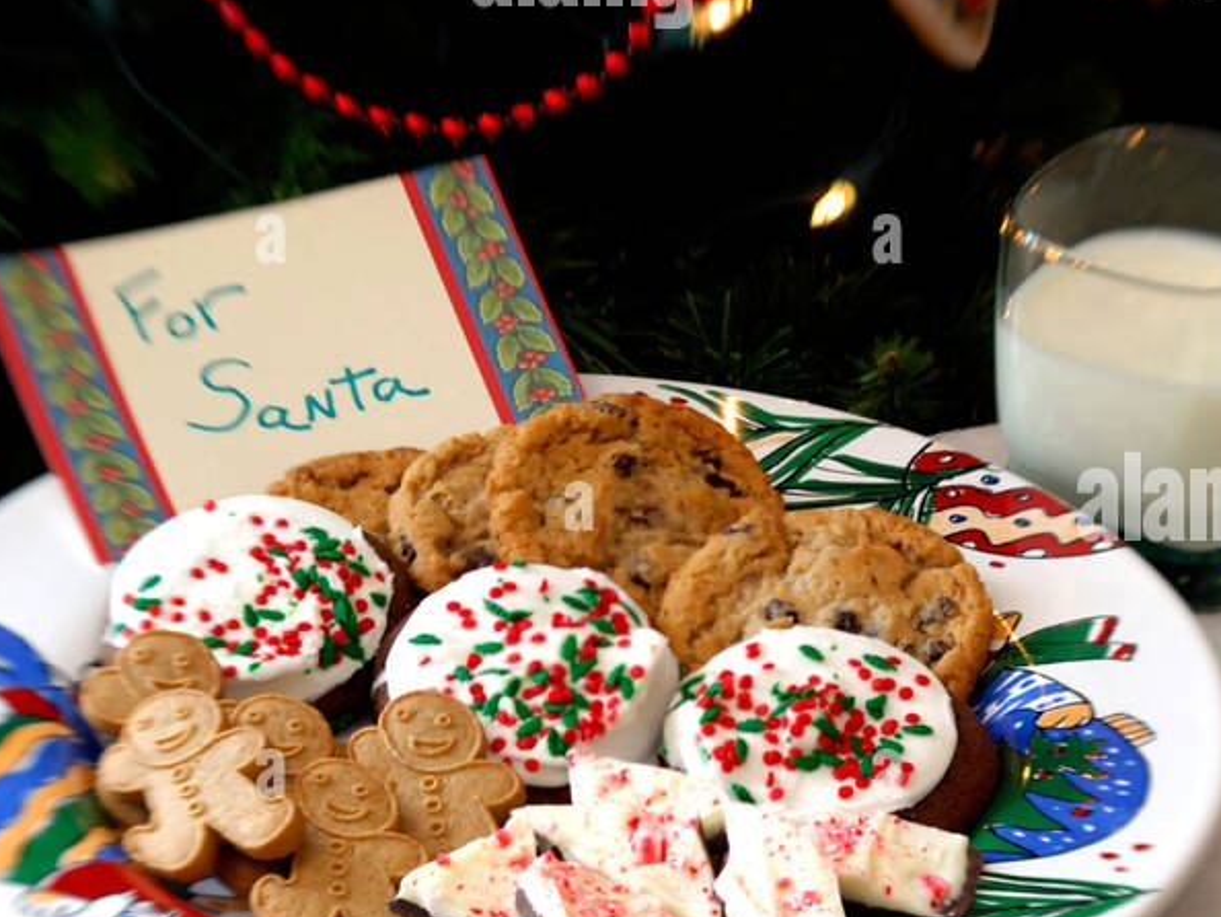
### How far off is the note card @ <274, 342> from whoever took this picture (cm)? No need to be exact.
about 66 cm

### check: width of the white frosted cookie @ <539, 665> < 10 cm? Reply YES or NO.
YES

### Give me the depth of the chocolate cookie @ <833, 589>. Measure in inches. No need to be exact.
about 23 in

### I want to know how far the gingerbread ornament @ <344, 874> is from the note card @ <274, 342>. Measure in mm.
about 176 mm

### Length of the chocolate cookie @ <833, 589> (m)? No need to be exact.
about 0.07 m

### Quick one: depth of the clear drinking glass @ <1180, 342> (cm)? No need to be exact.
about 60 cm

